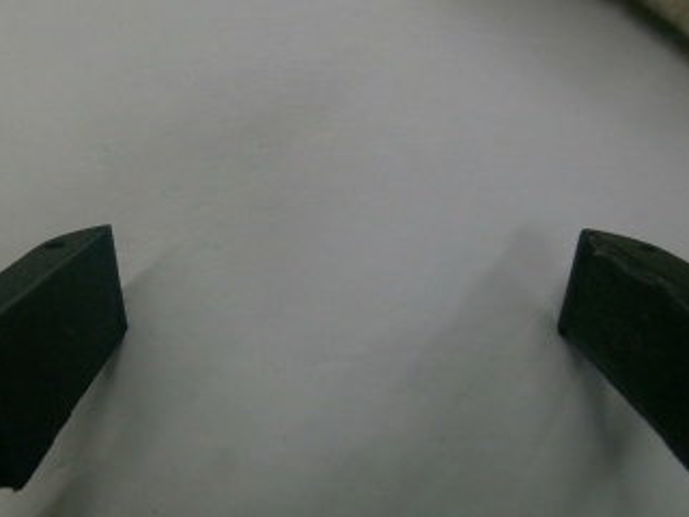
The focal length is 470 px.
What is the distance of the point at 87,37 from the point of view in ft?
0.413

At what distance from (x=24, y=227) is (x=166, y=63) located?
57mm

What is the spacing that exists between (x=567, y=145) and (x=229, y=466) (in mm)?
110

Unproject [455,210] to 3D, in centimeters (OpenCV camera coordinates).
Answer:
(2.6, -1.1, 11.2)

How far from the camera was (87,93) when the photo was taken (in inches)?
4.64

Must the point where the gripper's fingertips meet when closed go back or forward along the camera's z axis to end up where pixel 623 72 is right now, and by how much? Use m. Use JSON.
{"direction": "forward", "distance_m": 0.025}

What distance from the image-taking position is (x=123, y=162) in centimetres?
11.0

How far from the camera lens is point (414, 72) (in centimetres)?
13.0

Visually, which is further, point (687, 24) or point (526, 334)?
point (687, 24)

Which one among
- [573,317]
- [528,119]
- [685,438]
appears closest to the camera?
[685,438]

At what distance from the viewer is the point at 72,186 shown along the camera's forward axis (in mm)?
106

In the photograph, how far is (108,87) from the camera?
0.391ft

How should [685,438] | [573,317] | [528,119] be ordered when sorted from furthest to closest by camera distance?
1. [528,119]
2. [573,317]
3. [685,438]

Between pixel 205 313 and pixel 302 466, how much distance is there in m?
0.036

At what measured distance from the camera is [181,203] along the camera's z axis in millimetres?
107

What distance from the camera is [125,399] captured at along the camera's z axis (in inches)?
3.45

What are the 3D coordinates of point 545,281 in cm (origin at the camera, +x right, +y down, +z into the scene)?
(4.4, 0.5, 10.6)

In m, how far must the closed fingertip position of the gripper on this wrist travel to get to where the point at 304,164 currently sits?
0.028

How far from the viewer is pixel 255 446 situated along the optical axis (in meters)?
0.086

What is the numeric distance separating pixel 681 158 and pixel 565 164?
3.1cm

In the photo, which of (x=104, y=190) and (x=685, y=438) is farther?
(x=104, y=190)

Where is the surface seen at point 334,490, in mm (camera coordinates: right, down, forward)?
(-2, 42, 84)

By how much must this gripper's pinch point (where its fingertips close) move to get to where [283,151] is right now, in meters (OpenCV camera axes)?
(-0.017, -0.028, 0.003)

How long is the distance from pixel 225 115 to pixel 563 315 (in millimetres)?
92

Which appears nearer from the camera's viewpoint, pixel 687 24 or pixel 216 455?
pixel 216 455

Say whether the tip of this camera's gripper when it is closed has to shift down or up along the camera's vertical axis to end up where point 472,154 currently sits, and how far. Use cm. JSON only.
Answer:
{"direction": "up", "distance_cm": 2.8}

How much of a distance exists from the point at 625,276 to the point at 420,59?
0.280 ft
